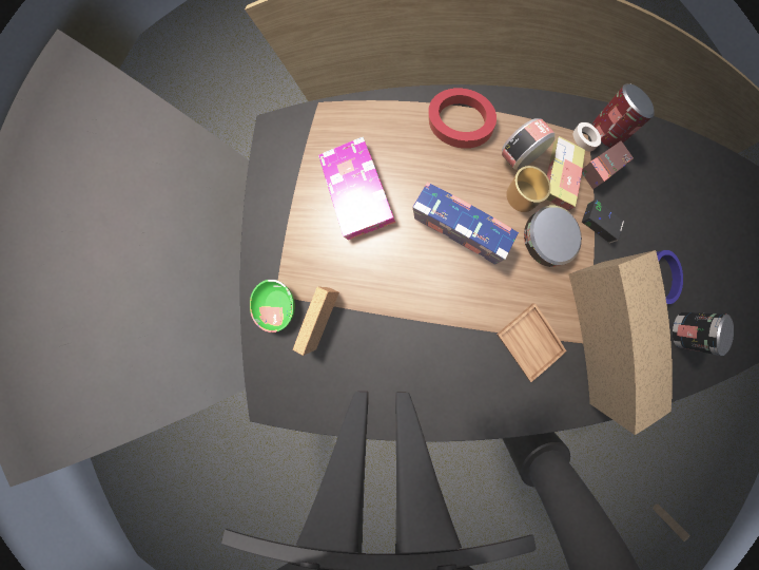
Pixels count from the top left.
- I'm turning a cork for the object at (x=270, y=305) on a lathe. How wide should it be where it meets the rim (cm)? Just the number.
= 7.5
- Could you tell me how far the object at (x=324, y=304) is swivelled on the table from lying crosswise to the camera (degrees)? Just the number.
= 67
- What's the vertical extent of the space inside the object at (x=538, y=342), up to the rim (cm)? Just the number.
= 0.8
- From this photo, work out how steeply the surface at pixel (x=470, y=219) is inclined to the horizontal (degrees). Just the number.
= 0
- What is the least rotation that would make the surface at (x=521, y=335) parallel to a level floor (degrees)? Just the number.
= 0
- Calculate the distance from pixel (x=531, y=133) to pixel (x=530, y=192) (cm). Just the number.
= 9.5
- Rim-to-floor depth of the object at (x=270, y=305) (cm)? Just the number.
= 2.1
